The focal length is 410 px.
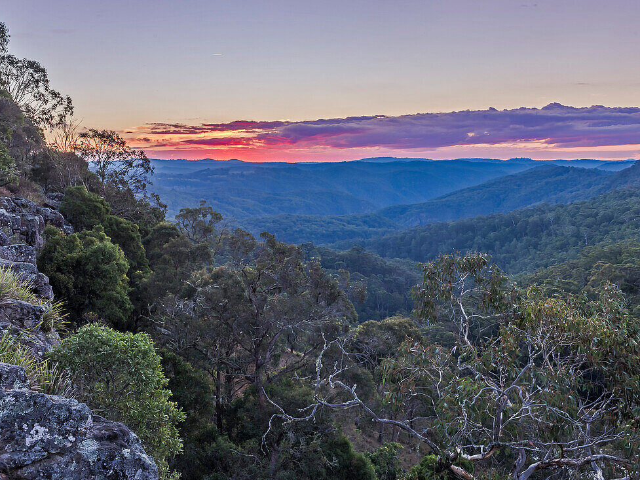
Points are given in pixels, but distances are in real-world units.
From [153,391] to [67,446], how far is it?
195cm

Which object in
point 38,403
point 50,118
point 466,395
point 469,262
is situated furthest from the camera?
point 50,118

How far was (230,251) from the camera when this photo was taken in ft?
88.7

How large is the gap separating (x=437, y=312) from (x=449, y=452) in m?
3.20

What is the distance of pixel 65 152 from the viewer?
29.7 metres

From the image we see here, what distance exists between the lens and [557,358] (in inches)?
246

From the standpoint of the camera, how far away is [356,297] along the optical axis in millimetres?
17561

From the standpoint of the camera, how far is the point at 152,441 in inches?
228

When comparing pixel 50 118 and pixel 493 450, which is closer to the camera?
pixel 493 450

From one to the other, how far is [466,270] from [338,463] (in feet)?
30.5

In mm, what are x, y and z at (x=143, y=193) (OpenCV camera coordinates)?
(-15068, -3975, 35247)

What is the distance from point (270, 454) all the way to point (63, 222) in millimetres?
14276

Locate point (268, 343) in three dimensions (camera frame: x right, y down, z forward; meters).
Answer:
(-2.03, 4.08, 16.10)

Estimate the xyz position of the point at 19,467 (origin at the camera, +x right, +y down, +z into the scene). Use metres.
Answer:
(-2.70, 2.05, 3.73)

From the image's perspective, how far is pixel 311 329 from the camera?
55.2ft

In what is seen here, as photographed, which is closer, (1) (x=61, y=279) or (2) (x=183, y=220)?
(1) (x=61, y=279)

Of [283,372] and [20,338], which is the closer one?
[20,338]

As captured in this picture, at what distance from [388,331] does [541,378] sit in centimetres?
1897

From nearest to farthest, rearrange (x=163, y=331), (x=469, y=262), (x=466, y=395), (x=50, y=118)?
1. (x=466, y=395)
2. (x=469, y=262)
3. (x=163, y=331)
4. (x=50, y=118)

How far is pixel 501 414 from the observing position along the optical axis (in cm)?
526

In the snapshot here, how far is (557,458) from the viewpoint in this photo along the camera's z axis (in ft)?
17.0

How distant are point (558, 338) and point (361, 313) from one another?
63066 mm

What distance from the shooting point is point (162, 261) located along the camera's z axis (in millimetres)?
22966
